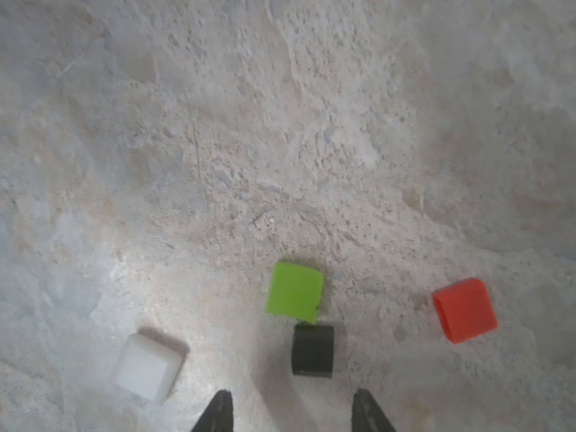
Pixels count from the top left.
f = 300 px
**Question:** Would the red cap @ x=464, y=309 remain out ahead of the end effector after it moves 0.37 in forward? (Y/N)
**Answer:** Y

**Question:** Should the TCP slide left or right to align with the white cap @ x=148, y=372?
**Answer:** left

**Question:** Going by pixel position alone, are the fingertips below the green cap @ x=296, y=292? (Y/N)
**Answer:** Y

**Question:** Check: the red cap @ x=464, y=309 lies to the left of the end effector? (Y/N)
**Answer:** N

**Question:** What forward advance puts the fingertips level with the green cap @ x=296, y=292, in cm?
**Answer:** about 2.2 cm

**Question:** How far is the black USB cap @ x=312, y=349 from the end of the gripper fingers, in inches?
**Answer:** about 0.7 in

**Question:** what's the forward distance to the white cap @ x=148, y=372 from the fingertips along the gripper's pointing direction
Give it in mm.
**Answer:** about 16 mm

